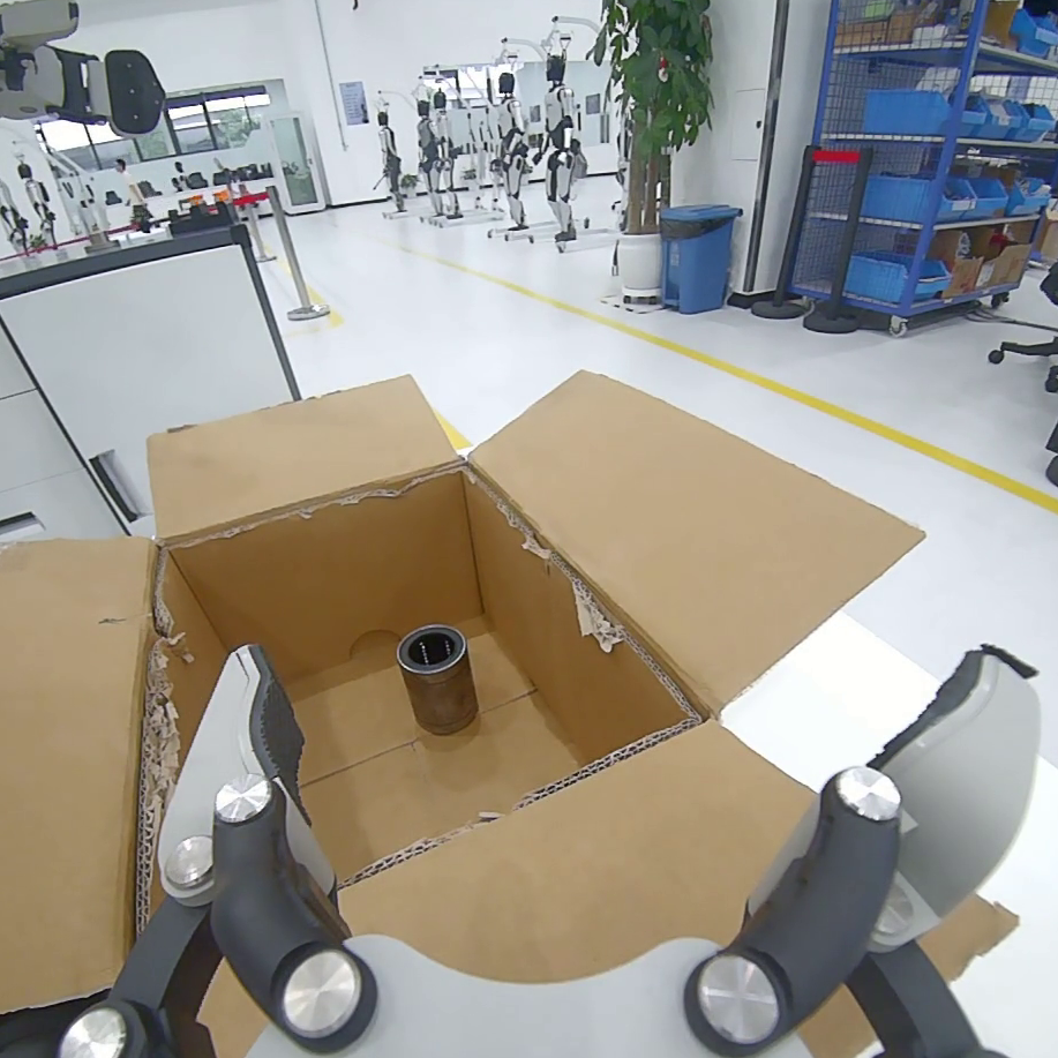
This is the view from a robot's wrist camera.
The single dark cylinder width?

0.05 meters

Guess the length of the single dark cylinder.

0.09 meters

